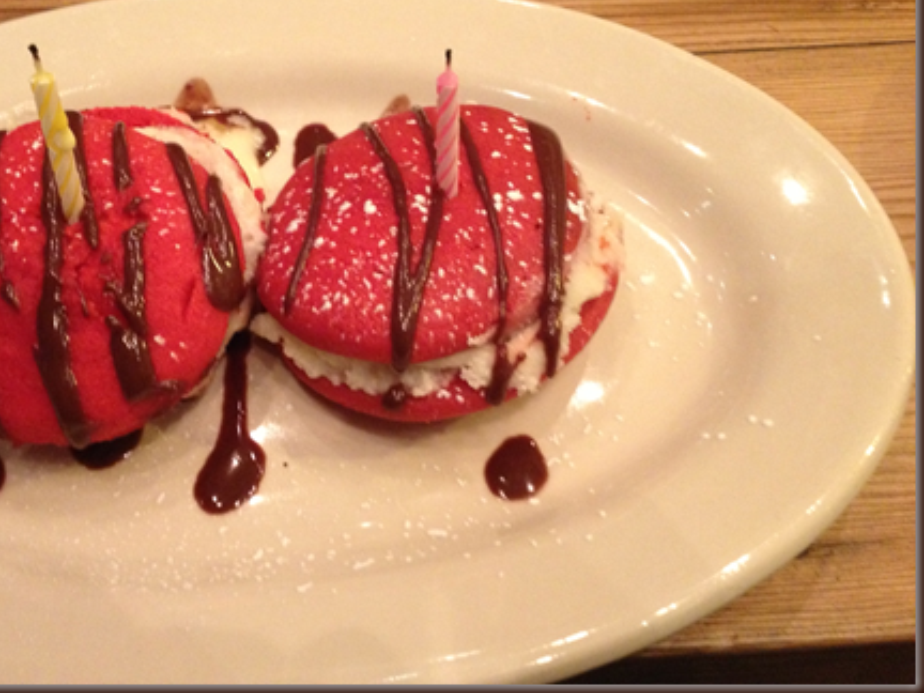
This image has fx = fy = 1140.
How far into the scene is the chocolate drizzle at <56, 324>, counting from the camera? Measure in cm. 27.6 cm.
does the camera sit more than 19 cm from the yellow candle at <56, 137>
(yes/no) Yes.
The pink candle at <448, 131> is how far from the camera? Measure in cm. 27.9 cm.
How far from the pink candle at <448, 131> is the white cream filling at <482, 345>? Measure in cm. 5.4 cm.
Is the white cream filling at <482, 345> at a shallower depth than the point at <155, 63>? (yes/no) Yes.
